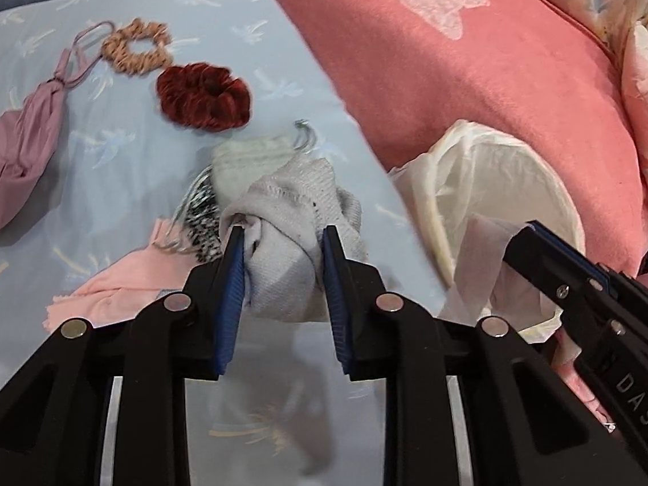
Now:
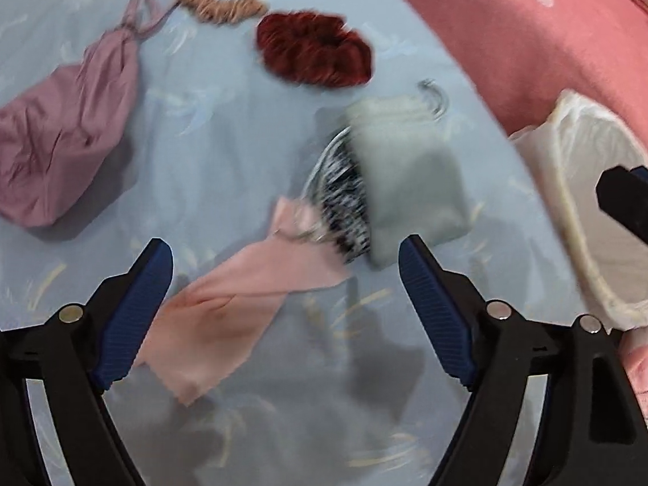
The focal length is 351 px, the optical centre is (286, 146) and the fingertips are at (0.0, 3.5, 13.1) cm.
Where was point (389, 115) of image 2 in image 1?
[249, 154]
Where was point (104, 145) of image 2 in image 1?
[34, 175]
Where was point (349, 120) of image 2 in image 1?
[213, 158]
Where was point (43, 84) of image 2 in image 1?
out of view
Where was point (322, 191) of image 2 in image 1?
[187, 214]
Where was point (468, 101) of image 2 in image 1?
[348, 135]
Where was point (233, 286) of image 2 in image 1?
[119, 282]
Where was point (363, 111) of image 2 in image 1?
[227, 150]
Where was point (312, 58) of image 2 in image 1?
[195, 107]
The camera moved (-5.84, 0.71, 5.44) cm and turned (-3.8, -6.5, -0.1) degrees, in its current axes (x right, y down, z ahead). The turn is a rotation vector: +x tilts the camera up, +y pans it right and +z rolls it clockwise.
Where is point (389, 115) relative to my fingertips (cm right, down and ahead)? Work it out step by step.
In image 1: (249, 154)
Lens distortion: small
Without the rotation = (249, 154) rotated by (3.8, 6.5, 0.1) degrees = (289, 131)
Shift in x = 289 - 389 = -100 px
Pixels from centre = 289 - 286 = 3 px
Depth = (focal length * move right - pixels from centre * move ahead) / shift = (351 * (-5.84) - 3 * 5.44) / (-100) = (-2049.84 - 16.32) / (-100) = -2066.16 / (-100) = 20.7 cm
Right of the camera ~ 6.3 cm
Down from the camera ~ -1.9 cm
Offset = (right, down, depth) - fingertips = (6.3, -1.9, 20.7) - (0.0, 3.5, 13.1) = (6.3, -5.4, 7.6) cm
Between the fingers? no
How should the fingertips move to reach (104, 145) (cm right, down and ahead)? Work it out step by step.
In image 1: (34, 175)
Lens distortion: too large to triangulate
Depth ~ 14.6 cm
Right of the camera ~ -8.4 cm
Down from the camera ~ -0.1 cm
Offset = (right, down, depth) - fingertips = (-8.4, -0.1, 14.6) - (0.0, 3.5, 13.1) = (-8.4, -3.6, 1.5) cm
Between the fingers? no
